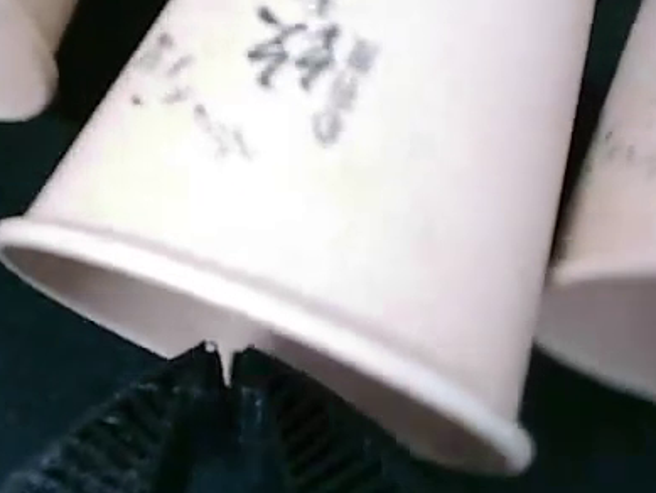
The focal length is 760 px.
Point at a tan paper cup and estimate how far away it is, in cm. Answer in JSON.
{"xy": [314, 174], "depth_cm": 8.4}
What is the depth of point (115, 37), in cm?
14.8
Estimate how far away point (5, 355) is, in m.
0.143
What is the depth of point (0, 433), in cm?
14.2
